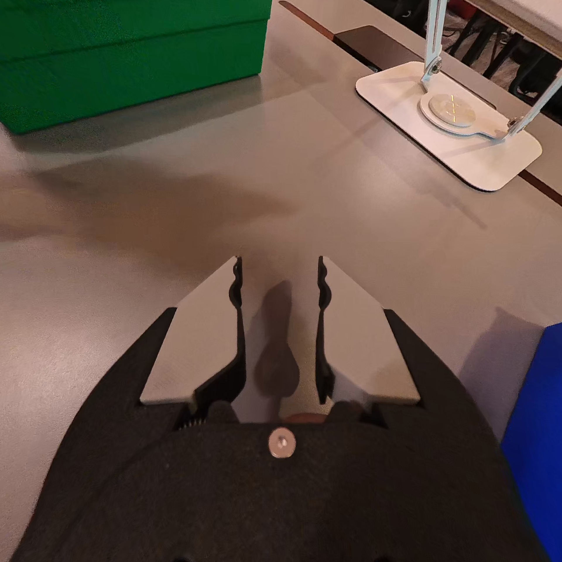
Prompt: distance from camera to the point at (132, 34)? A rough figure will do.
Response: 0.20 m

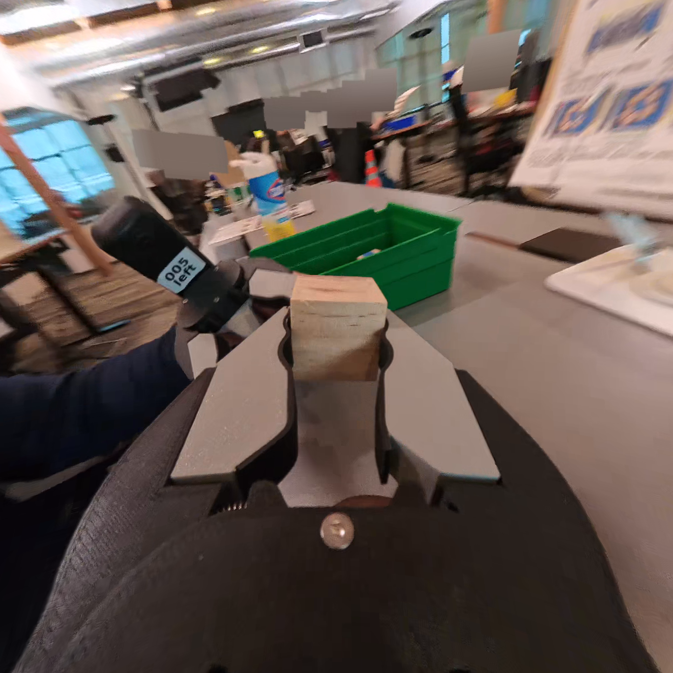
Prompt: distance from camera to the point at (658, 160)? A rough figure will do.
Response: 0.23 m

